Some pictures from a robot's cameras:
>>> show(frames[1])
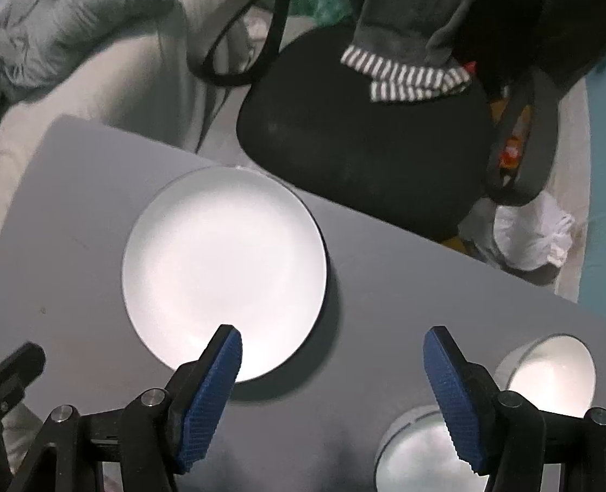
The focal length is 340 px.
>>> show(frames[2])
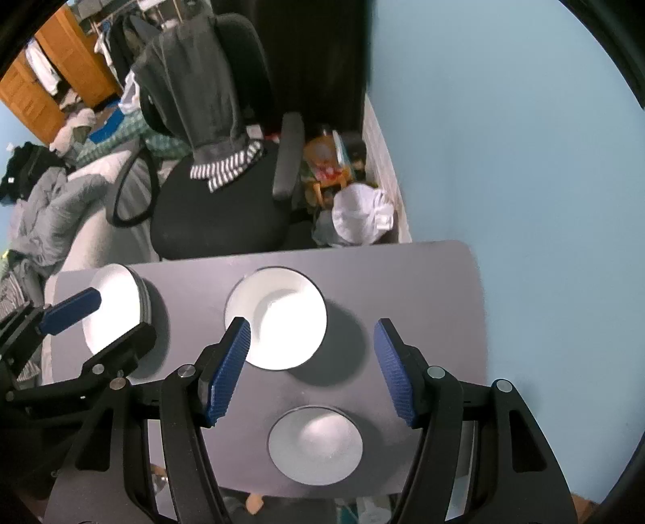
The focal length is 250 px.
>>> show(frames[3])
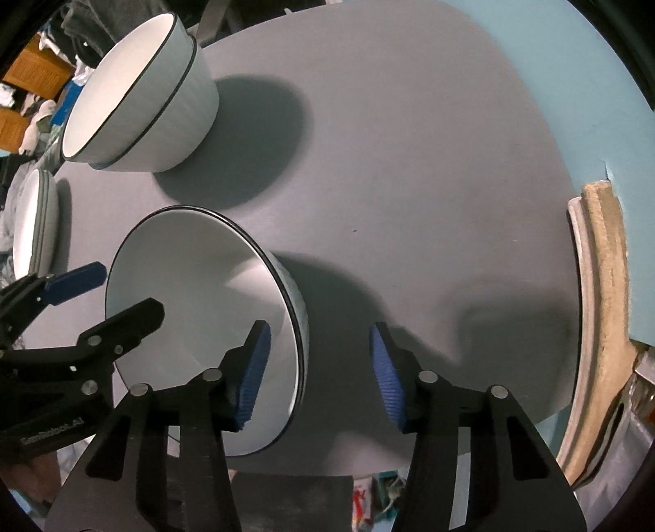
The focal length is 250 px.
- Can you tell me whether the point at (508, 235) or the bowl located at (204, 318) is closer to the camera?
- The point at (508, 235).
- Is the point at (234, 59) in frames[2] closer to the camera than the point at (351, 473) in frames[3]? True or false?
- False.
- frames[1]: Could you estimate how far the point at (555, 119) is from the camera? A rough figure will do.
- 365 millimetres.
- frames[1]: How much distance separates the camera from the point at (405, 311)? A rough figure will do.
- 277 millimetres.
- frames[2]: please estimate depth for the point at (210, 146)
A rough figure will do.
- 667 millimetres.
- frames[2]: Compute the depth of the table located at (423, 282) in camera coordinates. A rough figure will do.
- 312 millimetres.
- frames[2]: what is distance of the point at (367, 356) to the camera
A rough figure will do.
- 294 millimetres.
